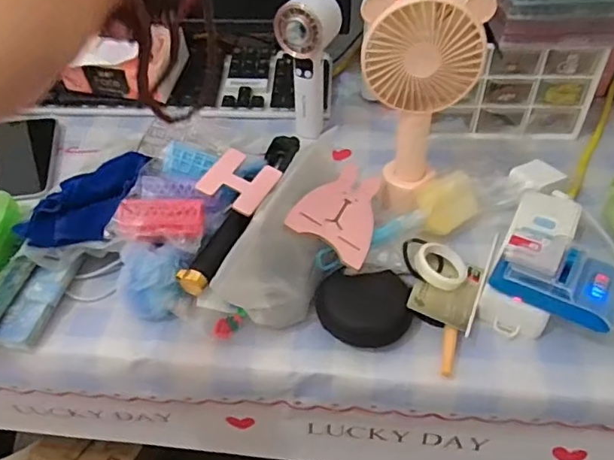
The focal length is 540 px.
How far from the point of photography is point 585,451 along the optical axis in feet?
1.510

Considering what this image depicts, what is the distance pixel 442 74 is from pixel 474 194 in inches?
5.55

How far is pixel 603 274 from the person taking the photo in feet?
1.401

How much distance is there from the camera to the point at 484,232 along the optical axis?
547mm

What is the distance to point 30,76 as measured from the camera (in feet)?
0.787

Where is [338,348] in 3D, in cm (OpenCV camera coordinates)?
(2.6, 9.9, 44.9)

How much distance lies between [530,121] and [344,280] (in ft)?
1.118

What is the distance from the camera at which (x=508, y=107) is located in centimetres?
63.5

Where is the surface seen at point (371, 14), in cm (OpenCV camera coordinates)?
(5.3, -17.8, 45.3)

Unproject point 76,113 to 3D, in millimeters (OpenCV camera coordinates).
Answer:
(-307, -155, 707)

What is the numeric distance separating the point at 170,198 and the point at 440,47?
261mm

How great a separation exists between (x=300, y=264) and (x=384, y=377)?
112 millimetres

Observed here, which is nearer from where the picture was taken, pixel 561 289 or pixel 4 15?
pixel 4 15

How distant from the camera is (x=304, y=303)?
0.456m

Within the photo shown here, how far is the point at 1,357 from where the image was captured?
0.447 meters

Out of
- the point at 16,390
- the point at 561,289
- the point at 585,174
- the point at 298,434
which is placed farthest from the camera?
the point at 585,174

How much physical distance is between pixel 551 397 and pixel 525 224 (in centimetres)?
16.3

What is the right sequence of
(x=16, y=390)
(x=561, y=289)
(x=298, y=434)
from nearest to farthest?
(x=561, y=289), (x=16, y=390), (x=298, y=434)

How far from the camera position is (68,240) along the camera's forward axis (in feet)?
1.556

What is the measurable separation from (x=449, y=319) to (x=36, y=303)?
1.156 feet

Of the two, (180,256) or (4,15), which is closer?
(4,15)

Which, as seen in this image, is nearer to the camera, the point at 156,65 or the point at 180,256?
the point at 180,256

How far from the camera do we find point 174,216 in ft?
1.475
